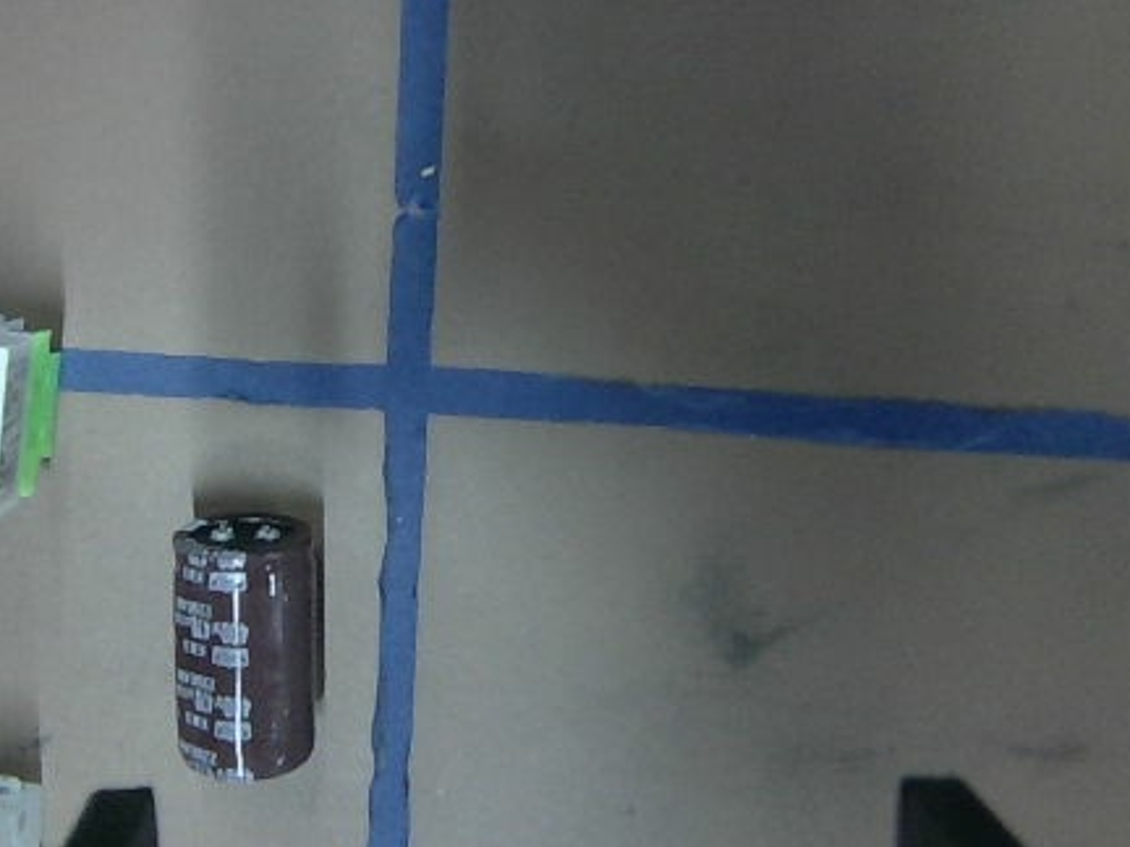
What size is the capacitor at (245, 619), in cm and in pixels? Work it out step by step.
Physical size ≈ 5.7 cm
Edges: (245, 513), (245, 780)
Apparent size = 780 - 513 = 267 px
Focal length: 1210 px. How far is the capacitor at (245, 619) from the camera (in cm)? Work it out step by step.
Distance = focal length × physical size / apparent size = 1210 × 5.7 / 267 = 25.8 cm
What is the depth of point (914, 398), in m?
0.266
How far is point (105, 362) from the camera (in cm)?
27.3
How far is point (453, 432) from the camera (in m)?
0.272
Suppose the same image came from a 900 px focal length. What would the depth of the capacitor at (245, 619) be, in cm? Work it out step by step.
Distance = focal length × physical size / apparent size = 900 × 5.7 / 267 = 19.2 cm
